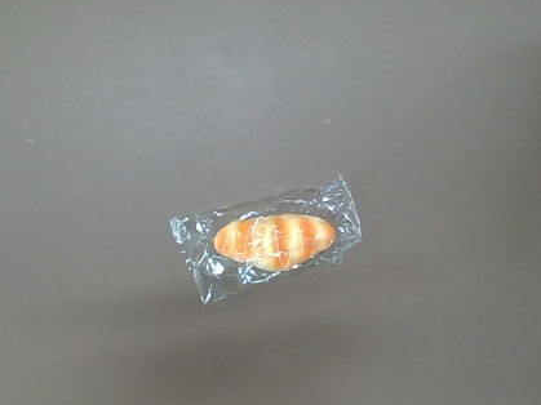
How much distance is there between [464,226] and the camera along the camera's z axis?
0.59m

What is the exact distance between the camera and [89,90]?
0.55 meters

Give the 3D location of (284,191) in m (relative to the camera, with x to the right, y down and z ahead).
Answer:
(0.015, -0.011, 0.570)

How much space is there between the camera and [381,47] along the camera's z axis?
0.57 m

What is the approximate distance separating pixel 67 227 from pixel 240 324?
0.23 meters

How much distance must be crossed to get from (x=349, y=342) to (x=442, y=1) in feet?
1.27

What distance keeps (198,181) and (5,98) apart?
0.23 metres

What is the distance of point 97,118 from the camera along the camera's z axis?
0.55 meters

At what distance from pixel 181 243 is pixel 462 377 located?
0.37 metres

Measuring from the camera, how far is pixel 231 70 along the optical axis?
0.56 meters

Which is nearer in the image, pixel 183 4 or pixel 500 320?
pixel 183 4

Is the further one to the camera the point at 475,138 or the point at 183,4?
the point at 475,138

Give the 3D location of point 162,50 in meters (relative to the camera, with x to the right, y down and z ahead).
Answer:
(-0.118, -0.164, 0.550)

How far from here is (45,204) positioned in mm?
549

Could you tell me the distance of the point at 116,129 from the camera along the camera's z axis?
551 mm

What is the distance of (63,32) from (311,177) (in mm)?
313

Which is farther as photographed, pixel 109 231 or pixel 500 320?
pixel 500 320

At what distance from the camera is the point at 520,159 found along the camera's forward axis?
0.59 metres

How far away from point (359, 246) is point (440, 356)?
0.17m

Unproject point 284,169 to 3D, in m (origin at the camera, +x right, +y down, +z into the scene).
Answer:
(0.015, -0.036, 0.569)

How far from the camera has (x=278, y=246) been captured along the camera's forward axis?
560 mm
